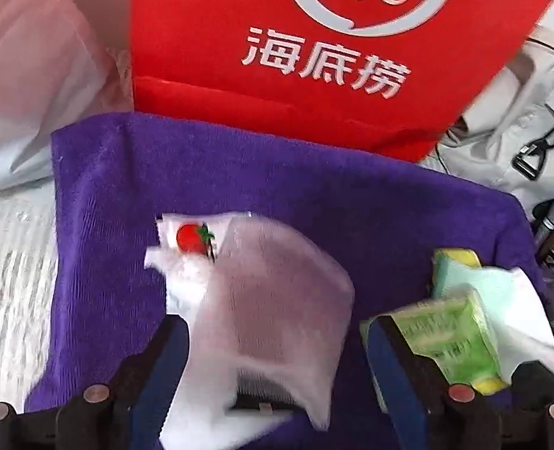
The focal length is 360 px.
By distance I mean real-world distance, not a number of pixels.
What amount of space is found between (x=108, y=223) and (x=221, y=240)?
0.063 m

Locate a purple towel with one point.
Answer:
[285,198]

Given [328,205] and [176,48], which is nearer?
[176,48]

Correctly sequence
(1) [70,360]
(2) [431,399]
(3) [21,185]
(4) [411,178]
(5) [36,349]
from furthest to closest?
(4) [411,178] → (3) [21,185] → (5) [36,349] → (1) [70,360] → (2) [431,399]

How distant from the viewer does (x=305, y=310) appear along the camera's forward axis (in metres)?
0.183

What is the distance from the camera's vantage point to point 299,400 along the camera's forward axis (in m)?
0.137

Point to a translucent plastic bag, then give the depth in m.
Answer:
(261, 328), 0.159 m

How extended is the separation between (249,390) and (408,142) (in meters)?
0.202

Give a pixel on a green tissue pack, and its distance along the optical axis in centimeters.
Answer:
[449,339], 17.6 centimeters

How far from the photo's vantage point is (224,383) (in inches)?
5.34

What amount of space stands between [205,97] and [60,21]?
0.336 feet

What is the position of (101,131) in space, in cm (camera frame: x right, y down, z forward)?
(-10.1, -5.4, 18.5)

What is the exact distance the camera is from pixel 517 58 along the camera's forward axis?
213 millimetres

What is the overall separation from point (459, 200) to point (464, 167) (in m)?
0.049

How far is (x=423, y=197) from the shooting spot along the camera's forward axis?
10.09 inches

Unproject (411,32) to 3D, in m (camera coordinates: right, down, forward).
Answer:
(0.072, -0.104, 0.165)

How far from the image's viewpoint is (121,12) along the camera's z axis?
230 millimetres

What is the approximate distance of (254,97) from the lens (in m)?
0.212

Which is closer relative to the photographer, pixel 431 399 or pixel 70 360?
pixel 431 399

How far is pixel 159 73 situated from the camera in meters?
0.195
